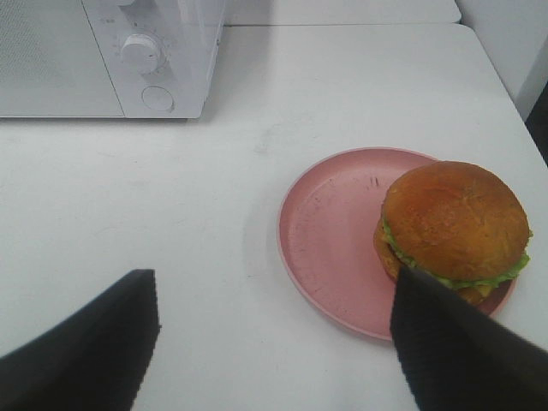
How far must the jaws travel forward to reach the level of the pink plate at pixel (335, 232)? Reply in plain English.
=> Measured along the approach axis, the fingertips are short of the pink plate at pixel (335, 232) by 0.280 m.
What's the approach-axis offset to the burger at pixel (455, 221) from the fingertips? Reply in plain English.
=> Counting only the direction the gripper points, the burger at pixel (455, 221) is ahead of the jaw tips by 0.180 m.
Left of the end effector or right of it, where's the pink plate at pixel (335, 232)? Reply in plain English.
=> With the gripper as reference, the pink plate at pixel (335, 232) sits to the right.
